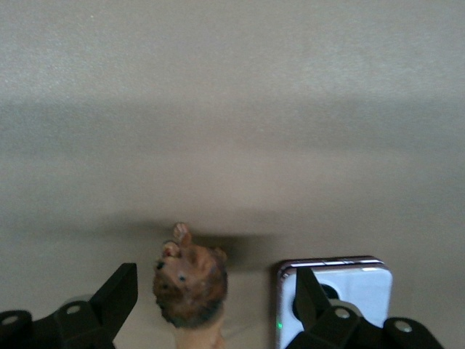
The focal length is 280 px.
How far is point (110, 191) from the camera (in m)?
0.171
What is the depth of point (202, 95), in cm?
15.9
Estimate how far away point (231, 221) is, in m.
0.179
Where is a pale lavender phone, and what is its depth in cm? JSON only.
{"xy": [341, 279], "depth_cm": 17.5}
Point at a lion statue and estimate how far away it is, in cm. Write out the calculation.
Location: (190, 286)
Edges: (152, 285), (227, 285)
Size in the image = 227 − 152 = 75 px
Actual size ≈ 4.1 cm
Distance from the camera = focal length × actual size ÷ size in the image = 280 × 4.1 ÷ 75 = 15.3 cm
